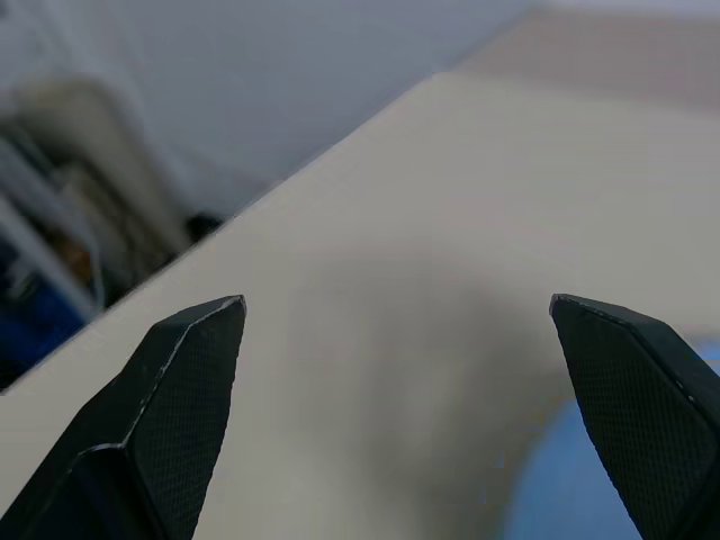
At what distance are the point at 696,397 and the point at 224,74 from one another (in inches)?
35.67

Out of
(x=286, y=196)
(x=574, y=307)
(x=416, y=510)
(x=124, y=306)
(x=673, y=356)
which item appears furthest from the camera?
(x=286, y=196)

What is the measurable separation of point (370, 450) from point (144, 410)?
118 mm

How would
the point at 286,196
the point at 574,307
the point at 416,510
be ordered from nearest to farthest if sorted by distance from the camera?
the point at 574,307 < the point at 416,510 < the point at 286,196

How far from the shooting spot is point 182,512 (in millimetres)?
67

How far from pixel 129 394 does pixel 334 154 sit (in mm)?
305

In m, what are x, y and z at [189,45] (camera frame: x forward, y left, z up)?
(0.820, 0.318, 0.425)

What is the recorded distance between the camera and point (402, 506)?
0.146 metres

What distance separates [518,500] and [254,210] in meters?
0.234

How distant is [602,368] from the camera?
0.080 m

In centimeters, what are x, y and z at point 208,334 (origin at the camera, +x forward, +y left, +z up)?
(8.0, 2.7, -1.1)

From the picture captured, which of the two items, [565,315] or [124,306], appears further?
[124,306]

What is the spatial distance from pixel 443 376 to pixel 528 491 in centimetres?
6.0

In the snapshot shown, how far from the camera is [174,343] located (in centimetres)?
7.0

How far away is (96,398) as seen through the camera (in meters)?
0.064

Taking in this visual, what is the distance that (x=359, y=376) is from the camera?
189 mm

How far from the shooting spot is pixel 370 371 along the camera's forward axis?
0.190 m

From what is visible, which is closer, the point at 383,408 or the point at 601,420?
the point at 601,420

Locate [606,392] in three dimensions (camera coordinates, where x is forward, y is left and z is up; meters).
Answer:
(0.078, -0.044, -0.021)

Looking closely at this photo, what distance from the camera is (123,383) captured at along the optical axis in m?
0.065

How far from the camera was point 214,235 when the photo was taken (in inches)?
11.25

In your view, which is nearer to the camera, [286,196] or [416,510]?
[416,510]

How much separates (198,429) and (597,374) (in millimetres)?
71
